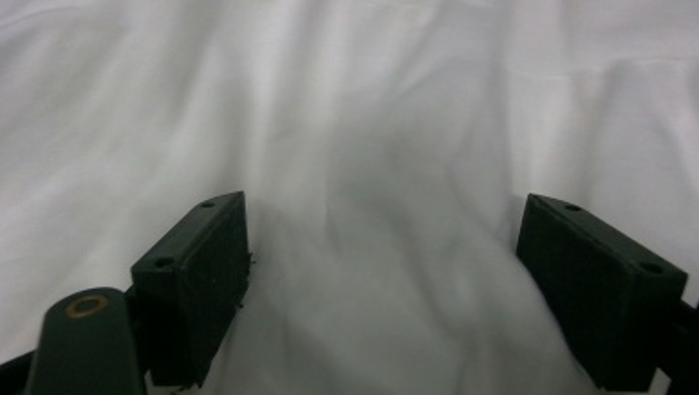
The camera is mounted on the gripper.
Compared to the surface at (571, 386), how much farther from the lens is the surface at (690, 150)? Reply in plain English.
The camera's distance to the surface at (690, 150) is greater than its distance to the surface at (571, 386) by 51 millimeters.
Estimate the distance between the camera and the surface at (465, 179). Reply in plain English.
The camera sees the surface at (465, 179) at a depth of 127 millimeters.
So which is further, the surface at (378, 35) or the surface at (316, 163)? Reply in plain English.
For the surface at (378, 35) versus the surface at (316, 163), the deeper object is the surface at (378, 35).
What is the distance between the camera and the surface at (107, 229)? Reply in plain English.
Along the camera's viewing axis, the surface at (107, 229) is 119 millimeters out.
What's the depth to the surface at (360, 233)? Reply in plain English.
The surface at (360, 233) sits 114 millimeters from the camera.
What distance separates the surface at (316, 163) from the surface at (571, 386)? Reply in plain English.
The estimated distance from the surface at (571, 386) to the surface at (316, 163) is 96 millimeters.
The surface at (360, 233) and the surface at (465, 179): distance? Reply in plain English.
Going straight from the surface at (360, 233) to the surface at (465, 179) covers 40 millimeters.
